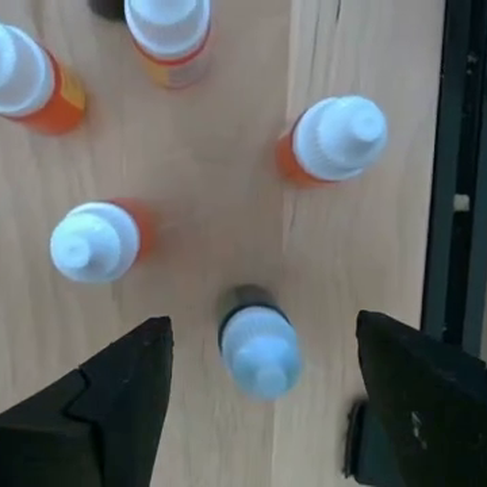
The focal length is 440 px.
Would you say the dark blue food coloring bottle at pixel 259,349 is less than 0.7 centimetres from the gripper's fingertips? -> No.
